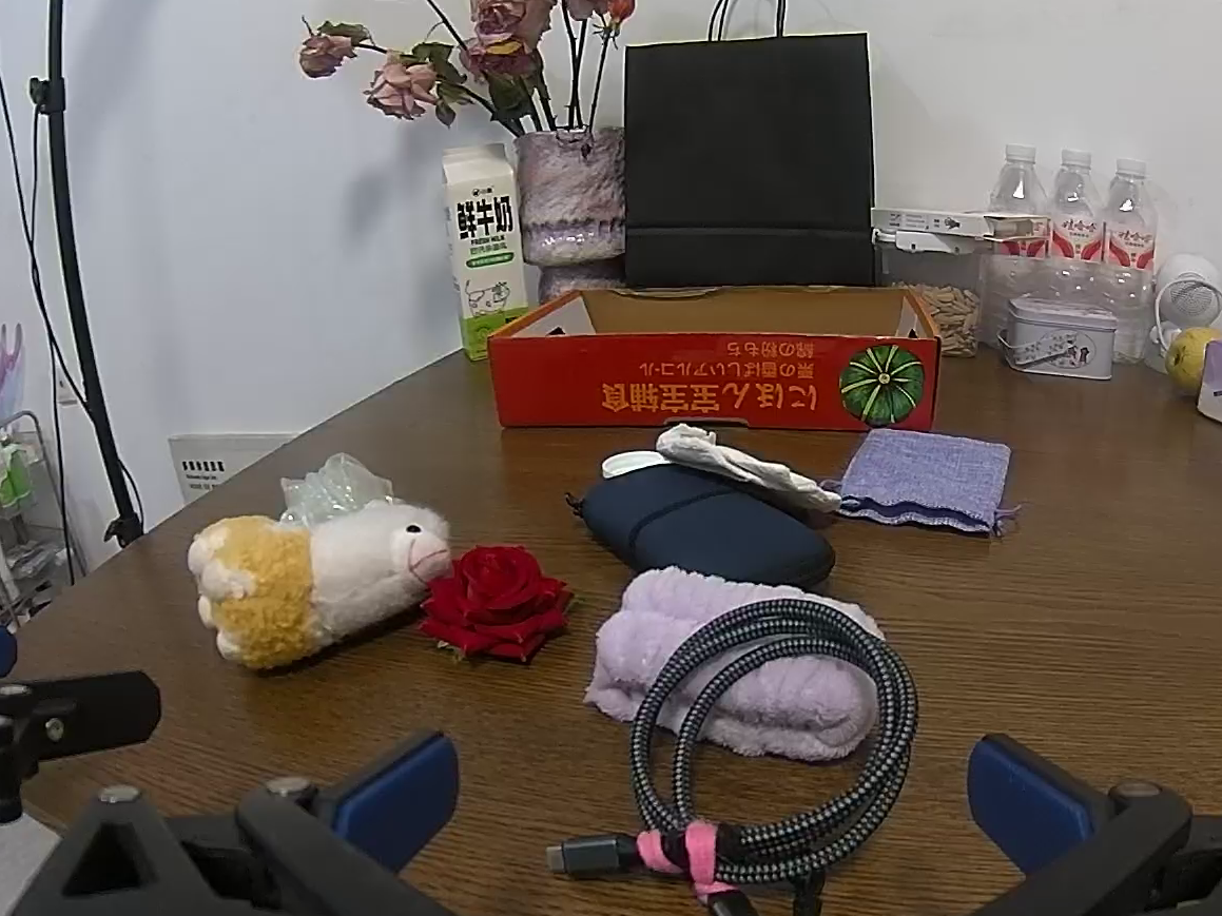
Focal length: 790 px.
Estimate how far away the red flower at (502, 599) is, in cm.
32.3
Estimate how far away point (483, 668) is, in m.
0.31
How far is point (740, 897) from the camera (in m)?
0.20
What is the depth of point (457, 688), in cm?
29.5
